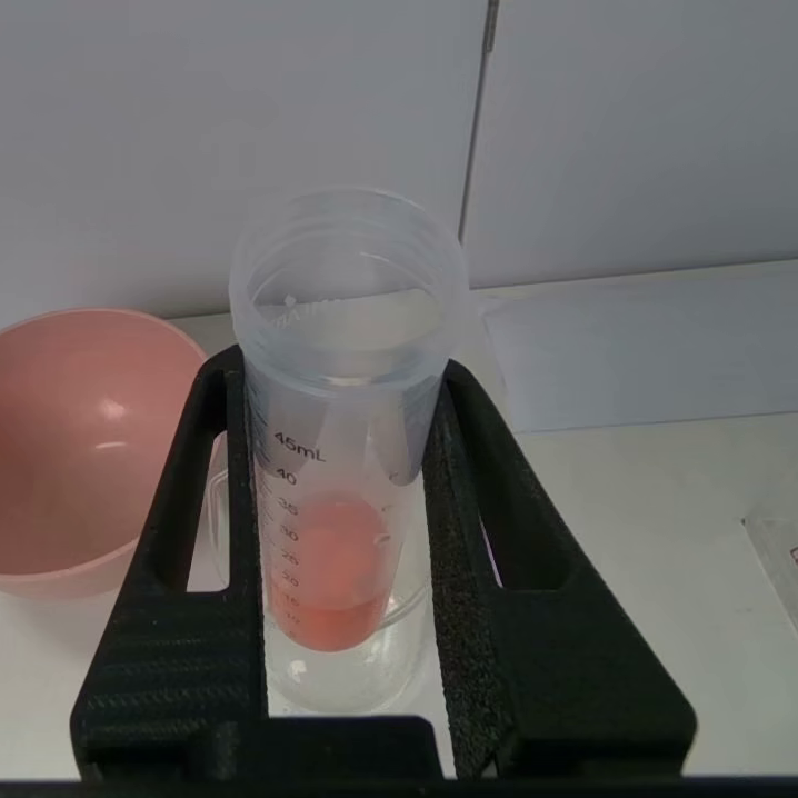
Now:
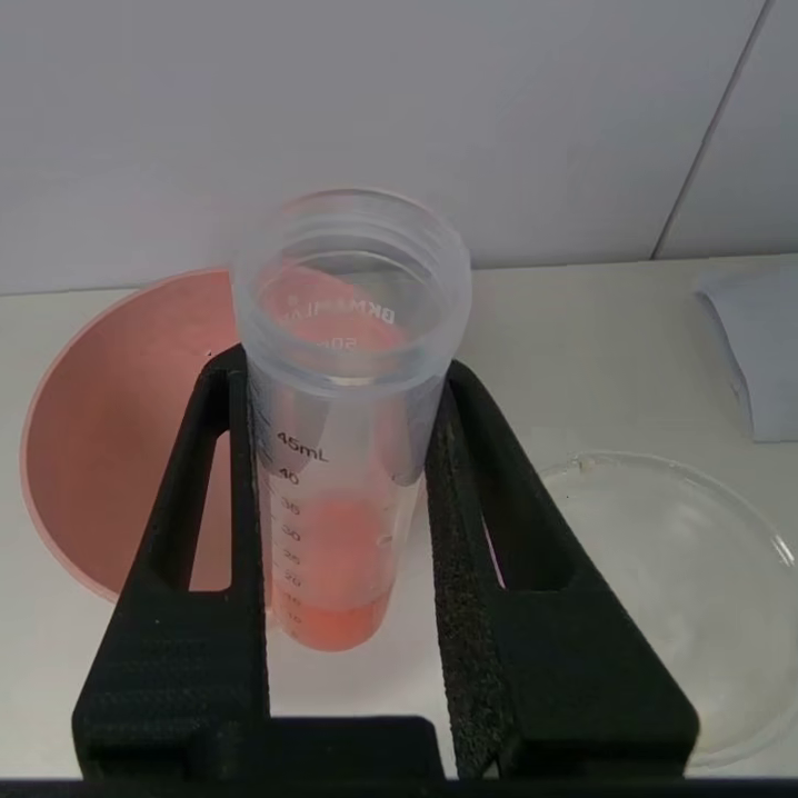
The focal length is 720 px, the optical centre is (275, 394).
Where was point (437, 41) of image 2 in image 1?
[230, 126]
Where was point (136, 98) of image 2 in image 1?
out of view
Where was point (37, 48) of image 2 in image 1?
out of view
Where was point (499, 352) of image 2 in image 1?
hidden
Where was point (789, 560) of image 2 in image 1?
hidden
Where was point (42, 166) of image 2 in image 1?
out of view
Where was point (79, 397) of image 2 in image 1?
out of view
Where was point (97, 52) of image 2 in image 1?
out of view
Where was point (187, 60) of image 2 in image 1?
[32, 147]
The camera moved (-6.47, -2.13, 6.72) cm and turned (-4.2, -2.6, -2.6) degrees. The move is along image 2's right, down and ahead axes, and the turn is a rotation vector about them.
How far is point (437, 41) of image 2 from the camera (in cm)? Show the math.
In image 1: (230, 126)
Lens distortion: small
Without the rotation = (230, 126) rotated by (4.2, 2.6, 2.6) degrees = (276, 63)
Disparity in x = 276 - 437 = -161 px
Pixels from centre = 276 - 275 = 1 px
Depth = (focal length * move right - pixels from centre * move ahead) / disparity = (720 * (-6.47) - 1 * 6.72) / (-161) = (-4658.4 - 6.72) / (-161) = -4665.12 / (-161) = 29.0 cm
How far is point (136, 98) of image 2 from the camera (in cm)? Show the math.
In image 1: out of view, so can't triangulate
Estimated depth: about 30.4 cm
